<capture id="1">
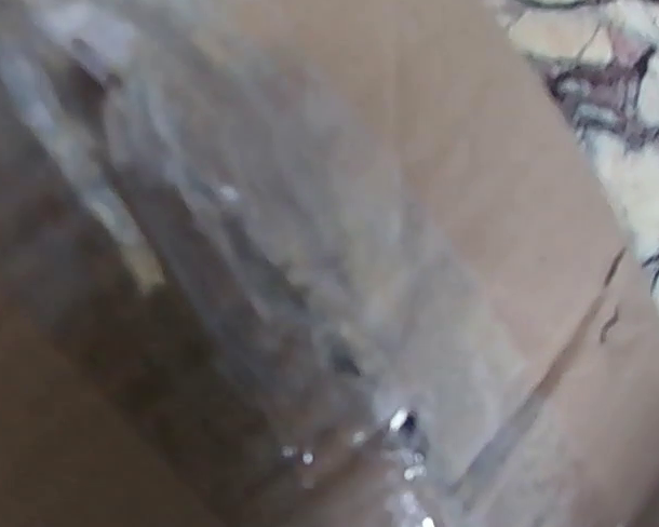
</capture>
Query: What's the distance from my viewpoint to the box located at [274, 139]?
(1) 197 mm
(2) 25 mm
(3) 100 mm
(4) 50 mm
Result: 3
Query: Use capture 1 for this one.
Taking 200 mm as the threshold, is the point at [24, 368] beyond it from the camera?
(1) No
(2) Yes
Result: 1
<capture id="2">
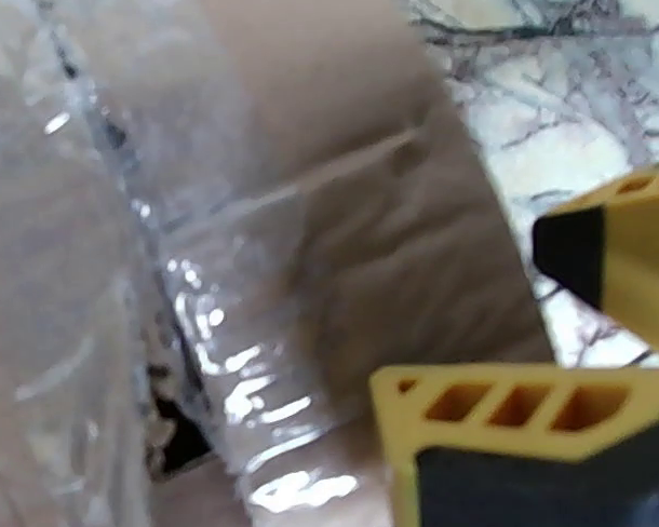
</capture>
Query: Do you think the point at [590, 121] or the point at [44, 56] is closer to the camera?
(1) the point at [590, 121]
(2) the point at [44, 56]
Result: 2
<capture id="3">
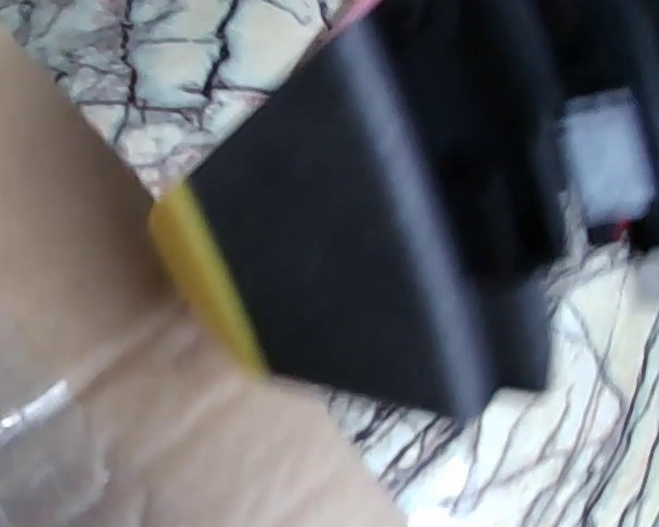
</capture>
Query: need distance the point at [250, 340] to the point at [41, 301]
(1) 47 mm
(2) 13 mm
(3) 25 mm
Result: 1
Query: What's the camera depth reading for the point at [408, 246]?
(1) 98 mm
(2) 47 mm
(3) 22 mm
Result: 1
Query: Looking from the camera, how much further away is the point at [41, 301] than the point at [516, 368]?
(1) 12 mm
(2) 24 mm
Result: 2
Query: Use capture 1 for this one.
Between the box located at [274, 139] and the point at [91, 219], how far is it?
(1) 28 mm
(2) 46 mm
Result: 1
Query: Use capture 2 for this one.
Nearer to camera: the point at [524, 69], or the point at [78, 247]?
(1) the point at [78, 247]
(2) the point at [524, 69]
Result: 1
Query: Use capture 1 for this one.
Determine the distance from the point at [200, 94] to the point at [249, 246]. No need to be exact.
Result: 22 mm
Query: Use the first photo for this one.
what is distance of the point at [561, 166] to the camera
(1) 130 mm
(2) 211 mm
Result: 1
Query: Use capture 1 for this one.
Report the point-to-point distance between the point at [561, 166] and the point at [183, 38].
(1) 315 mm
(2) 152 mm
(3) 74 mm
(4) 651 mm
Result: 3
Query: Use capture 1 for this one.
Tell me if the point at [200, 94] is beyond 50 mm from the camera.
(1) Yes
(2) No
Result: 1
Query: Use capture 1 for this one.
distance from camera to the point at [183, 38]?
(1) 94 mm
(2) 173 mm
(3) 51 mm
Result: 1
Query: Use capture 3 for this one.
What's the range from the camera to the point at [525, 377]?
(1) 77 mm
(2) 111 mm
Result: 2
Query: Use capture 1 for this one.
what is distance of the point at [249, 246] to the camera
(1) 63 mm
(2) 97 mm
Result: 2
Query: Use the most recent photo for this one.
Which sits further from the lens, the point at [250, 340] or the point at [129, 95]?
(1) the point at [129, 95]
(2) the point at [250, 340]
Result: 1
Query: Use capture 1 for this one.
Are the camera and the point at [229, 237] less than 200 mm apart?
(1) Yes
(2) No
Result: 1
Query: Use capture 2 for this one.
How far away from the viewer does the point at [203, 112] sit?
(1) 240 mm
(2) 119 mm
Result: 2
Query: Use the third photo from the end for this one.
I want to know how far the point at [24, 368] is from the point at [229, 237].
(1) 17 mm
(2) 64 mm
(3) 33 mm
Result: 3
